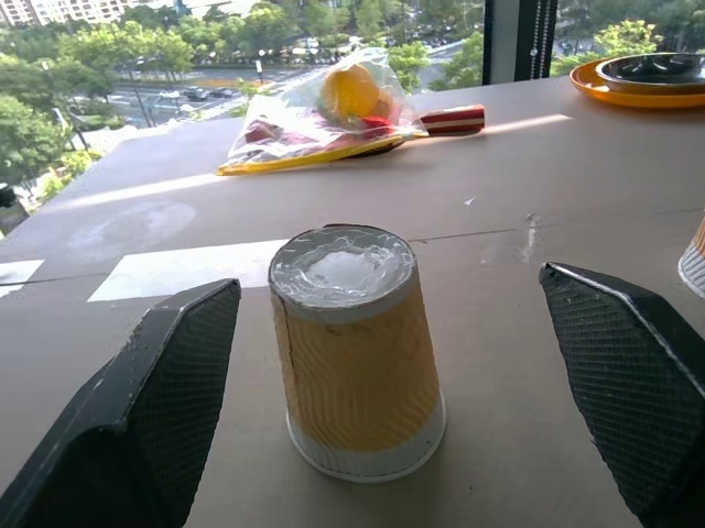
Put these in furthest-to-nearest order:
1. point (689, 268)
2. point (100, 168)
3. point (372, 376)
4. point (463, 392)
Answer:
1. point (100, 168)
2. point (689, 268)
3. point (463, 392)
4. point (372, 376)

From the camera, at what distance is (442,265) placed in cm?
29.6

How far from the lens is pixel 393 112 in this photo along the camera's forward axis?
1.593ft

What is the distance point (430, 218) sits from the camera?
1.157ft

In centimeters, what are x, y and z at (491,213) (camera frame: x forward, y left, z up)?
(34.4, -11.1, 4.2)

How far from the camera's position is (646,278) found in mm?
255

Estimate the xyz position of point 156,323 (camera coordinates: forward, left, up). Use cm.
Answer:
(7.2, 3.2, -1.0)

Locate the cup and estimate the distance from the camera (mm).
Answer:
(355, 352), 149 mm

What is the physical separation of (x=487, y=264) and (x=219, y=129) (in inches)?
19.47

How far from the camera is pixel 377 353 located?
15.1 cm

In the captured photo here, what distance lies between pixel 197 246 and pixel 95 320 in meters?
0.099

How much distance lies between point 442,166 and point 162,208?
28.7 cm

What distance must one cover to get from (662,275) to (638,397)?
0.234 m

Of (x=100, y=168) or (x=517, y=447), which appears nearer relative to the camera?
(x=517, y=447)

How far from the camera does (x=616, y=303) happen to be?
0.074 metres

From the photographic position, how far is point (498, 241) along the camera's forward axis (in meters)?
0.311

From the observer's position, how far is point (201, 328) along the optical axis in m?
0.080
